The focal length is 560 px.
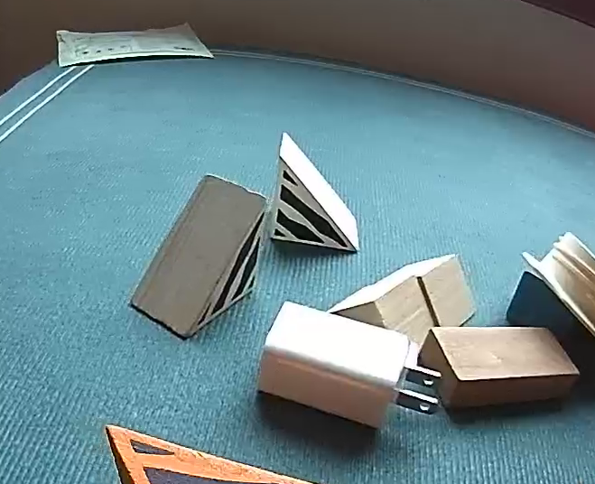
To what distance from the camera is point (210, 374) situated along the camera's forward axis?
0.179 metres

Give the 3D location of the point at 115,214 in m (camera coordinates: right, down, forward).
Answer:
(-0.086, -0.015, 0.257)

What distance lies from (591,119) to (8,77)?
2.402 ft

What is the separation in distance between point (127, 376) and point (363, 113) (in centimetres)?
32.3

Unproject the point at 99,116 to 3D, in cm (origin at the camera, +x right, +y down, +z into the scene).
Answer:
(-13.2, -9.1, 36.2)

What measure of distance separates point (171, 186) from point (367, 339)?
15.6 cm

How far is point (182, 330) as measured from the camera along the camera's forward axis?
192mm

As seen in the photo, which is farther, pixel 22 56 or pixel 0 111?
pixel 22 56

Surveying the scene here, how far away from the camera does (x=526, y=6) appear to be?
579 millimetres

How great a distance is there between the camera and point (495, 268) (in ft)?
0.886

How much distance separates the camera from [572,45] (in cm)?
59.4

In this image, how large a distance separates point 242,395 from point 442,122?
0.352 meters

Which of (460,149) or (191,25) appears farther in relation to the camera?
(191,25)

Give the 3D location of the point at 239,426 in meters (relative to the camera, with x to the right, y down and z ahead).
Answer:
(-0.017, 0.056, 0.162)

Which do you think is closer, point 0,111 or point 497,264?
point 497,264

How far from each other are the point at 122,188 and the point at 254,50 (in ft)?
1.109

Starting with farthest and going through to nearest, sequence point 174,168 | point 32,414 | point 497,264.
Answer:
point 174,168 → point 497,264 → point 32,414

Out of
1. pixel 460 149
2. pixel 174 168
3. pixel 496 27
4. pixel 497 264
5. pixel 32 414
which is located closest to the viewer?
pixel 32 414

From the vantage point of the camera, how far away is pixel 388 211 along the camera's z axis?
29.9cm

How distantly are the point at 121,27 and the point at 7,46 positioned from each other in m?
0.155

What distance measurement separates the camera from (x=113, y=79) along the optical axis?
0.439 meters

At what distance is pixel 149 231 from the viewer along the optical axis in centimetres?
24.7

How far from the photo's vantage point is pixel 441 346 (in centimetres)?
19.0
